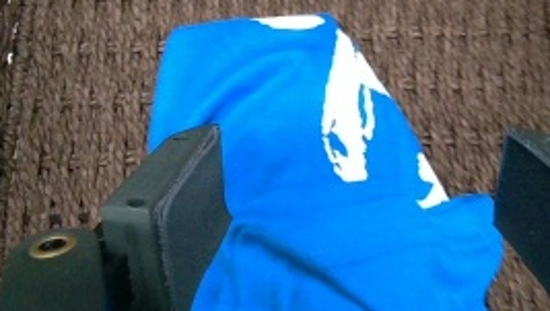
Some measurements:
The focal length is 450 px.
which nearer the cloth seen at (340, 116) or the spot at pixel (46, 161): cloth seen at (340, 116)
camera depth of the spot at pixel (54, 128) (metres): 0.207
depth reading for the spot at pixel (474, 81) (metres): 0.200
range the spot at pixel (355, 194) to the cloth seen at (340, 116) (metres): 0.029
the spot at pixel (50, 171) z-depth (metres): 0.204
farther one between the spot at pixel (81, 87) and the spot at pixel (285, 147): spot at pixel (81, 87)
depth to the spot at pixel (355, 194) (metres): 0.149
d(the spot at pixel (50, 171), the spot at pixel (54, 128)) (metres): 0.019
